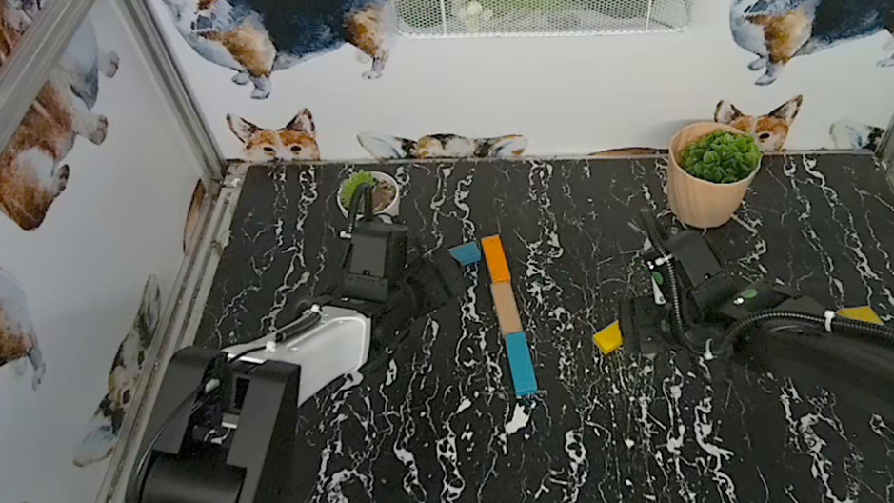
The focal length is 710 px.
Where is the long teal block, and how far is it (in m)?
(526, 383), 0.962 m
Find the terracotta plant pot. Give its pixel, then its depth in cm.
(711, 168), 107.7 cm
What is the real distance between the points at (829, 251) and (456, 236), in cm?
59.0
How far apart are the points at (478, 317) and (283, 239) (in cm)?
35.3
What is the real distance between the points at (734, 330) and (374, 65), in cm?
74.1
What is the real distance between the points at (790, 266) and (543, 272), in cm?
38.3
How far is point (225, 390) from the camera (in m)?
0.53
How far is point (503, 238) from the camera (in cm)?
112.6
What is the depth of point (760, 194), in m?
1.20
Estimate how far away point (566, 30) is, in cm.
93.1
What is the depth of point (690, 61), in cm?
113.6
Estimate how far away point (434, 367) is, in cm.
98.8
